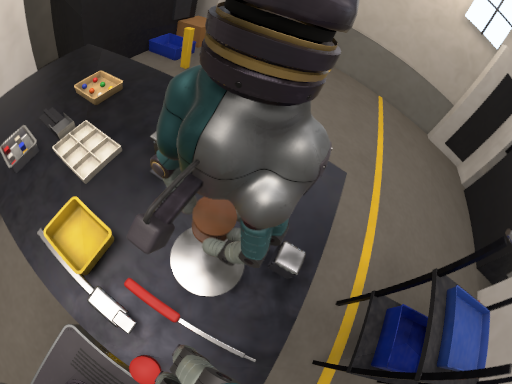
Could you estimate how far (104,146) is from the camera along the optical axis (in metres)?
0.598

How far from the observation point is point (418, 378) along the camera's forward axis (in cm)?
44.7

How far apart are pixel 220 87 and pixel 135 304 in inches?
19.76

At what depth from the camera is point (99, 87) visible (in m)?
0.731

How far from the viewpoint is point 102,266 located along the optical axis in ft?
1.412

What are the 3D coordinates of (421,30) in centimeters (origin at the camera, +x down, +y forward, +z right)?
(-294.7, 250.3, 302.0)

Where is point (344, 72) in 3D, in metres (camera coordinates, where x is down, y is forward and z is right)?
(-2.469, 3.912, 1.828)

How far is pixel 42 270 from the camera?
35.8 cm

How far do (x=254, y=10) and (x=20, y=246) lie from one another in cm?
74.4

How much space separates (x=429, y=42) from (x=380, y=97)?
64.30 inches

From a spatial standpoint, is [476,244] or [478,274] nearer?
[478,274]

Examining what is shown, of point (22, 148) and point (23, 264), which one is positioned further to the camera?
point (23, 264)

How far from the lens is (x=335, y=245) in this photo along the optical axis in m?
1.659

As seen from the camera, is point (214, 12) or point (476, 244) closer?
point (214, 12)

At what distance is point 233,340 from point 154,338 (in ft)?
0.593

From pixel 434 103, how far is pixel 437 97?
0.153m

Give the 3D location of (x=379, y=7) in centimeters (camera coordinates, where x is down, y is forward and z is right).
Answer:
(-335.3, 262.5, 224.4)

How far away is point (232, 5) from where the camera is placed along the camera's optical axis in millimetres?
84

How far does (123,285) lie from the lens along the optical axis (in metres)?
0.426

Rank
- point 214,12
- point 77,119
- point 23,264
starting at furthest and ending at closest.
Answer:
1. point 23,264
2. point 77,119
3. point 214,12

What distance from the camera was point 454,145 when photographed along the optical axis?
3.366 meters

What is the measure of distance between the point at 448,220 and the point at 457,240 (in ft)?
1.105

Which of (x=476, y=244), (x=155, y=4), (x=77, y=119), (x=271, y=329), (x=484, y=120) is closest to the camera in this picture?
(x=271, y=329)
